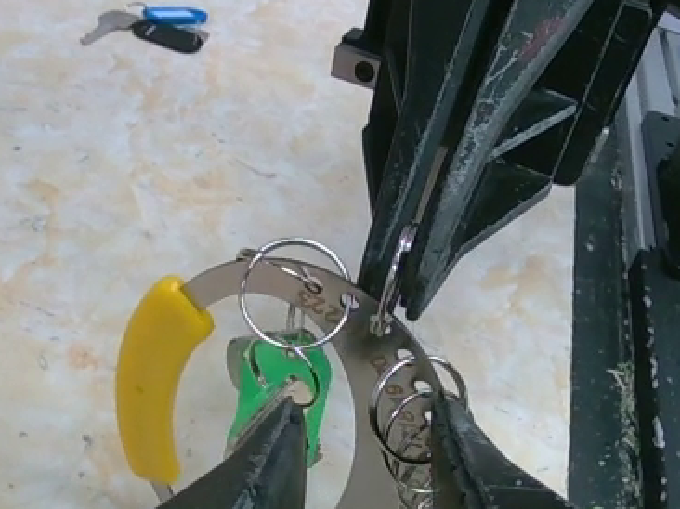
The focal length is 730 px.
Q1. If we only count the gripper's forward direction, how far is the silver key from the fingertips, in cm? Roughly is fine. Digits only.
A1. 40

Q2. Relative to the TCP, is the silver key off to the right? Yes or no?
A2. no

